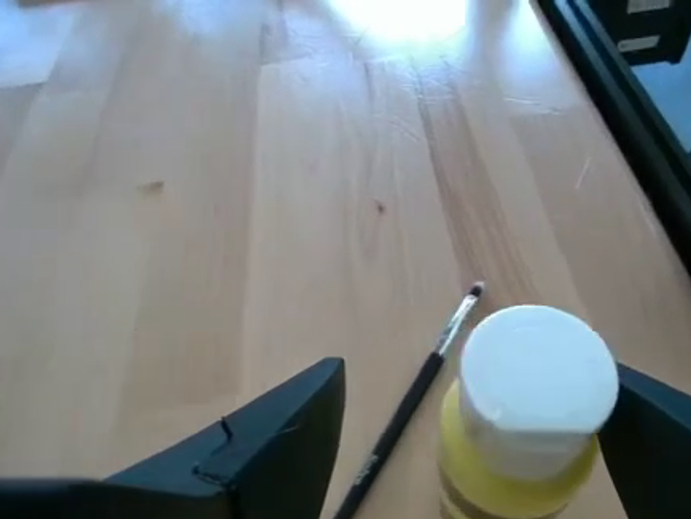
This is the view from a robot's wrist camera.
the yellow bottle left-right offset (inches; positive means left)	-0.3
